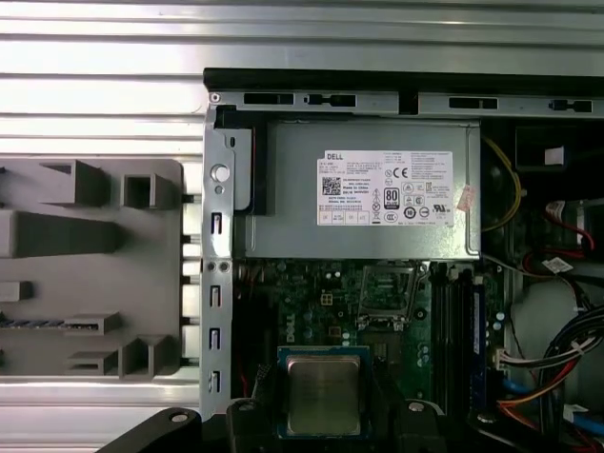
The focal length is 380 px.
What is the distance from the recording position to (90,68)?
1.225 ft

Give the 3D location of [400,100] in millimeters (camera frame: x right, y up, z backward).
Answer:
(54, 70, -208)

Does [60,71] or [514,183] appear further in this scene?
[60,71]

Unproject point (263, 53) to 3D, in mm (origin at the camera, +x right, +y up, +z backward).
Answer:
(-38, 173, -377)

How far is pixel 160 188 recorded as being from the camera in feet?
1.097

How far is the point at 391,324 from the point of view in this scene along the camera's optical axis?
0.349 metres

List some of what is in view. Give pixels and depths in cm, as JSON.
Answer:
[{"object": "cpu", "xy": [323, 392], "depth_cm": 14.8}]

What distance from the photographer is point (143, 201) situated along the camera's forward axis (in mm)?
346

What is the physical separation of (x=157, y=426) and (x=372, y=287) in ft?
0.909

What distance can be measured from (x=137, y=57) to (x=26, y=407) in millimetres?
358

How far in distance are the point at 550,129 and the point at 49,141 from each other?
16.69 inches

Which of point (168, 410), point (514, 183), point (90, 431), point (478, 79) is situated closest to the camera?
point (168, 410)

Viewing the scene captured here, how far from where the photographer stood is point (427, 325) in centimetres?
35.2

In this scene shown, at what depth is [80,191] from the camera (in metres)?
0.329

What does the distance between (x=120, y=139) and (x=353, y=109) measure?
0.266 metres

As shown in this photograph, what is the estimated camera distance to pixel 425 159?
21.4 cm

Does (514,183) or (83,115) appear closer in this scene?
(514,183)

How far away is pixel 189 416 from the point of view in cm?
10.0
